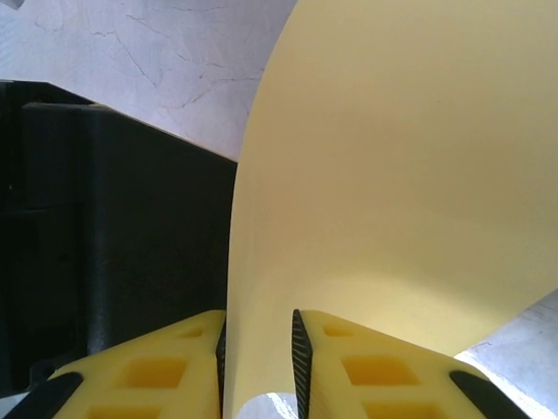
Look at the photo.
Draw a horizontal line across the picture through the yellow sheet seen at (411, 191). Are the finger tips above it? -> No.
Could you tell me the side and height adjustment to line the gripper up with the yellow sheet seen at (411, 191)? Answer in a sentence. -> The end effector points straight at the yellow sheet seen at (411, 191) after shifting 4.6 centimeters right and 1.5 centimeters up.
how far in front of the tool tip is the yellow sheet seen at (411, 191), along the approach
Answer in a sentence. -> To be level with the yellow sheet seen at (411, 191), the gripper must still advance 4.1 centimeters.
